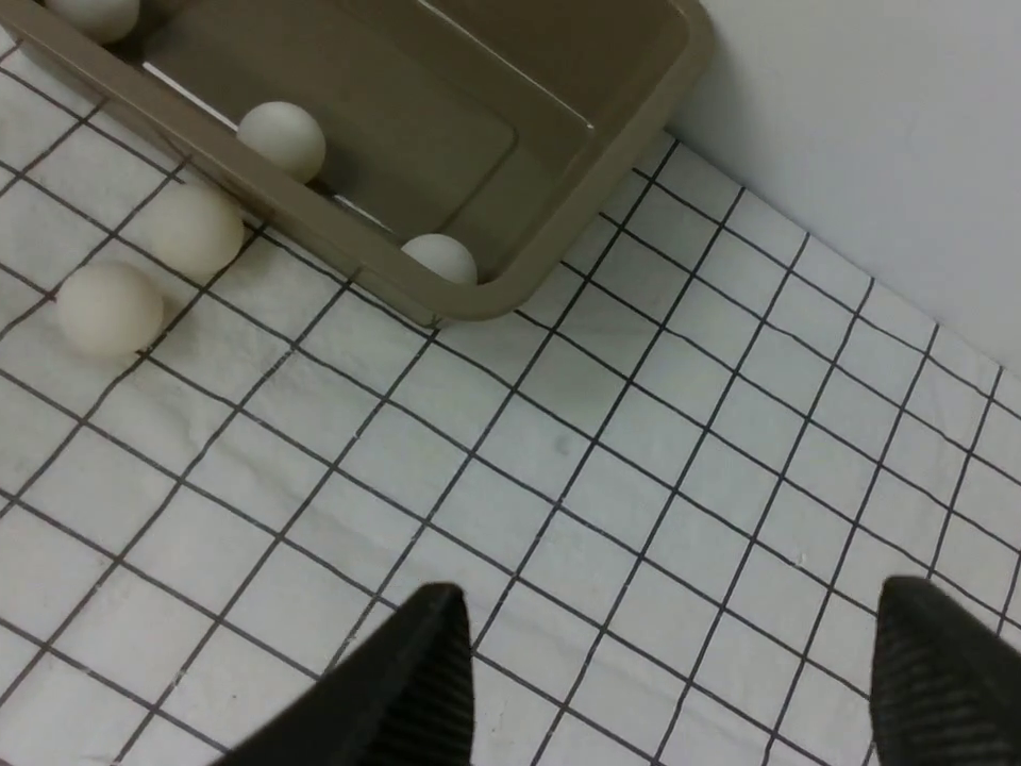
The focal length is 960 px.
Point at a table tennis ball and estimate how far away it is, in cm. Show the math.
Position in the image: (194, 225)
Edges: (148, 205), (238, 250)
Apparent span = sqrt((238 - 148)**2 + (250 - 205)**2) = 101 px
Actual span ~ 4.5 cm
Depth = focal length * actual span / apparent span = 960 * 4.5 / 101 = 42.8 cm
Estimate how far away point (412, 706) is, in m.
0.090
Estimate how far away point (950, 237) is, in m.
0.545
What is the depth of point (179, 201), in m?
0.455
